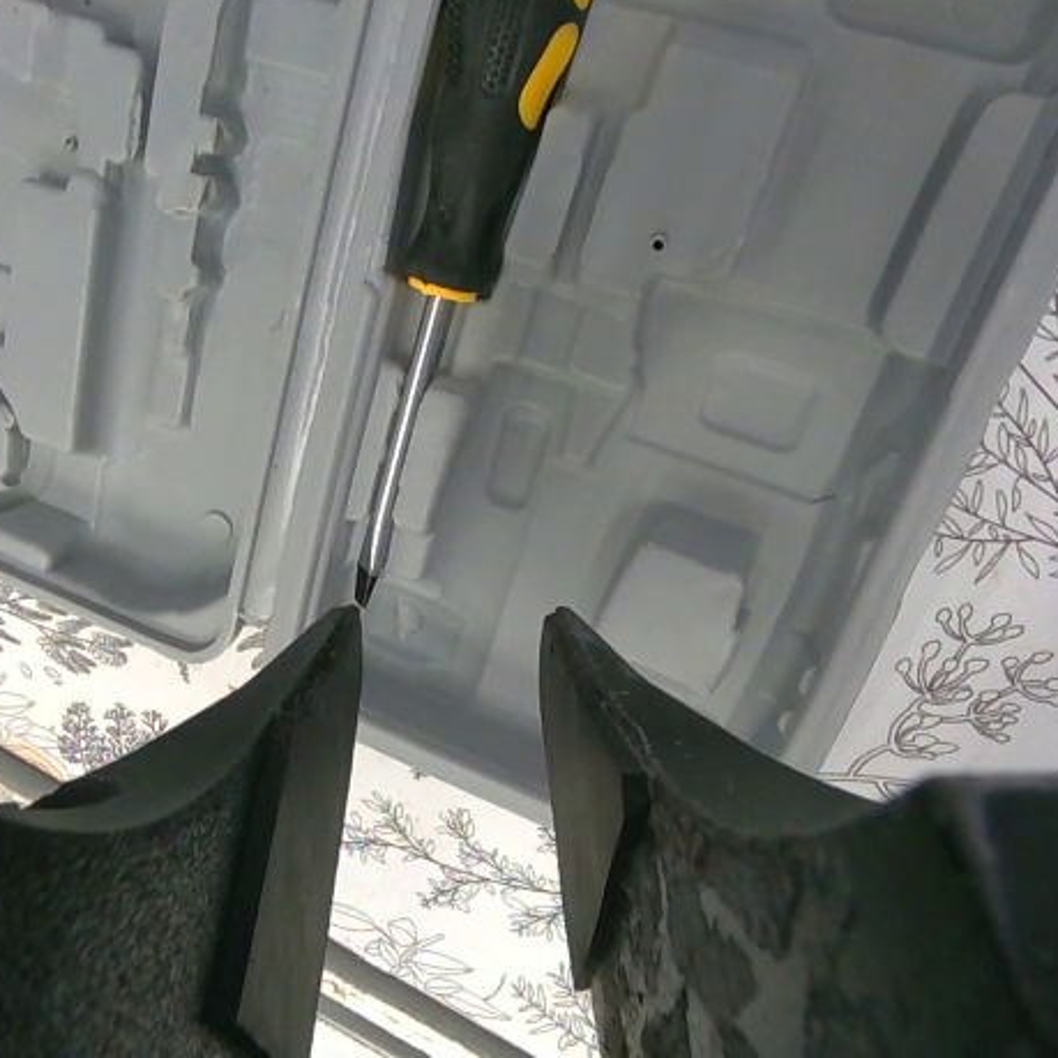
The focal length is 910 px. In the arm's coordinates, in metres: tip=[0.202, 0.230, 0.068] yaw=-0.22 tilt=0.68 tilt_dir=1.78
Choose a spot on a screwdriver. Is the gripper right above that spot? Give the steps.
Screwdriver: pixel (478, 111)
Where the gripper would land: (535, 532)
Error right in the picture ≈ -0.007 m
Error up in the picture ≈ 0.085 m
Picture right, in the arm's axes = (cos(yaw), sin(yaw)) = (cos(-0.22), sin(-0.22)) = (0.976, -0.218)
Picture up, in the arm's axes = (-sin(yaw), cos(yaw)) = (0.218, 0.976)
Move = error right × picture right + error up × picture up = -0.007 × (0.976, -0.218) + 0.085 × (0.218, 0.976) = (0.012, 0.084) m
Goal = tip + move = (0.202, 0.230) + (0.012, 0.084) = (0.214, 0.314) m
Length of the move = √(0.012² + 0.084²) = 0.085 m
Lined up (within 0.02 m)? 0.085 ≥ 0.02, so no
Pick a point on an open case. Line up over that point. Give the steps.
Open case: pixel (51, 296)
Where the gripper would land: (535, 532)
Error right in the picture ≈ -0.114 m
Error up in the picture ≈ 0.051 m
Picture right, in the arm's axes = (cos(yaw), sin(yaw)) = (cos(-0.22), sin(-0.22)) = (0.976, -0.218)
Picture up, in the arm's axes = (-sin(yaw), cos(yaw)) = (0.218, 0.976)
Move = error right × picture right + error up × picture up = -0.114 × (0.976, -0.218) + 0.051 × (0.218, 0.976) = (-0.100, 0.075) m
Goal = tip + move = (0.202, 0.230) + (-0.100, 0.075) = (0.102, 0.305) m
Length of the move = √((-0.100)² + 0.075²) = 0.125 m
Lined up before the move (within 0.02 m)? 0.125 ≥ 0.02, so no
